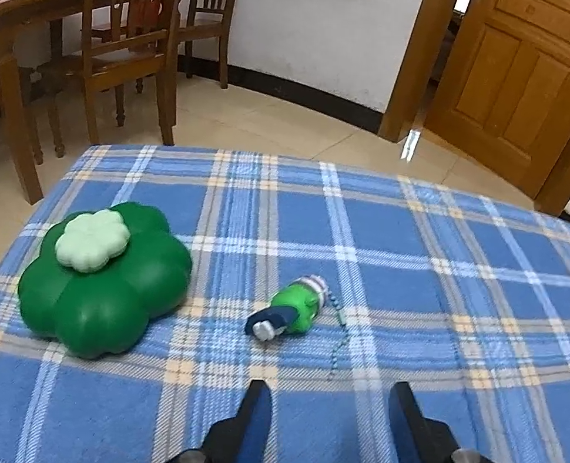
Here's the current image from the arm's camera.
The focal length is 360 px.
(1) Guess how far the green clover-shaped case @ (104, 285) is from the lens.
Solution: Maybe 14.7 cm.
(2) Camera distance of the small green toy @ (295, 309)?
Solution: Depth: 15.7 cm.
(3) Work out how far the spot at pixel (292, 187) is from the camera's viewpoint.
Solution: About 26.9 cm.
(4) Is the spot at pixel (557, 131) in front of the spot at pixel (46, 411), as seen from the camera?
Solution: no
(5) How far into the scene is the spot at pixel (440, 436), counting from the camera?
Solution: Around 7.3 cm.
